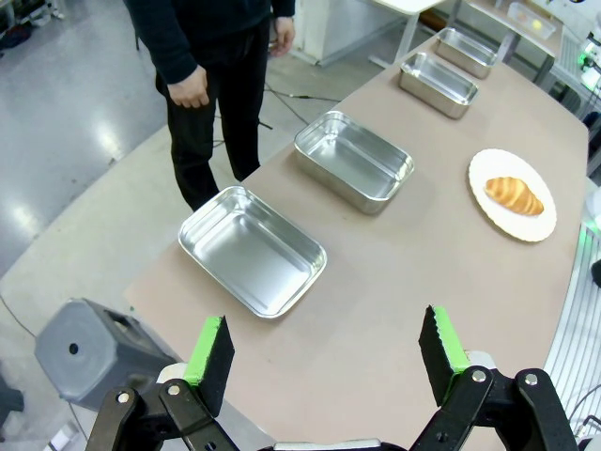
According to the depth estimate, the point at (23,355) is 114cm from the camera.
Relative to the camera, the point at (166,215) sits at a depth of 157cm.
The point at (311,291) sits 48cm from the camera.
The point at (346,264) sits 51cm from the camera.
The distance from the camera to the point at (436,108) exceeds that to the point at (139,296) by 26cm.
